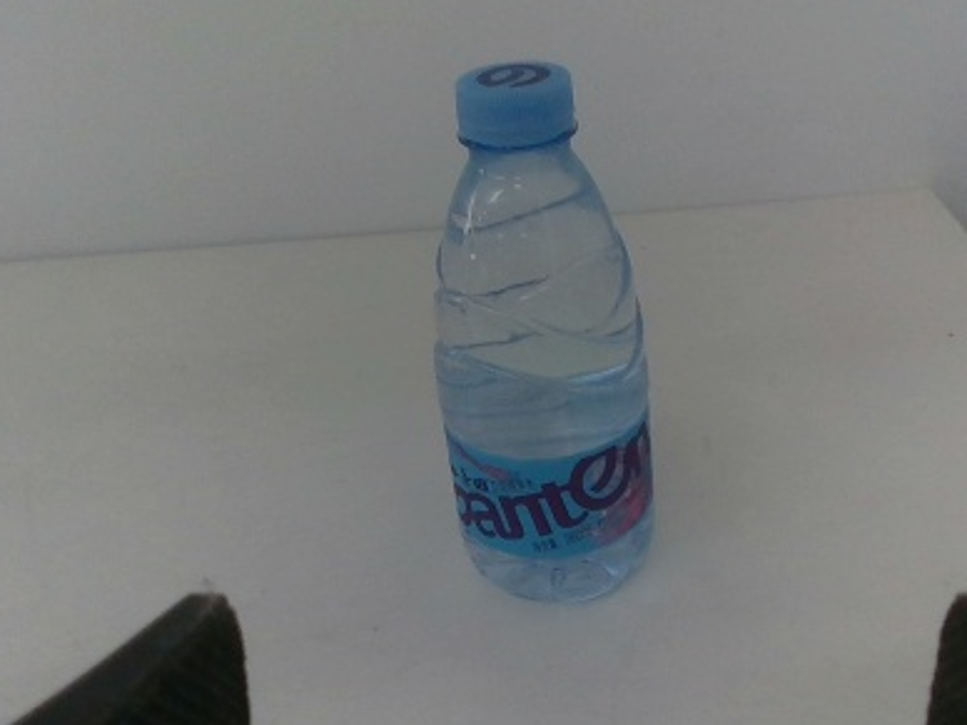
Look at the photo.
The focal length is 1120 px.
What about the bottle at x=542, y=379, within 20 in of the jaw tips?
Yes.
